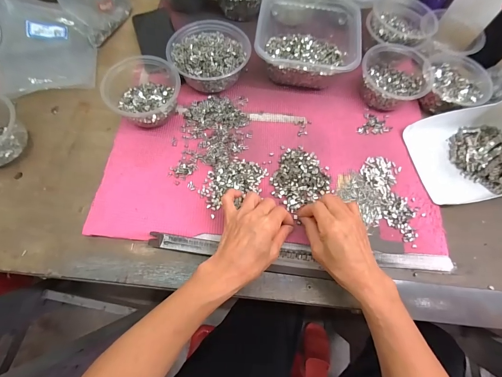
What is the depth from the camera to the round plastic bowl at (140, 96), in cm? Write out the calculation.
Opposite edges: (100, 90), (180, 90)
True size across the view: about 13.2 cm
Size in pixels = 180 - 100 = 80 px
Focal length: about 270 px
Distance = focal length * true size / size in pixels = 270 * 13.2 / 80 = 44.5 cm
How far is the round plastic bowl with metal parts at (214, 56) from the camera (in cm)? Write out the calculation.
Opposite edges: (165, 51), (251, 51)
True size across the view: about 15.0 cm
Size in pixels = 251 - 165 = 86 px
Distance = focal length * true size / size in pixels = 270 * 15.0 / 86 = 47.1 cm
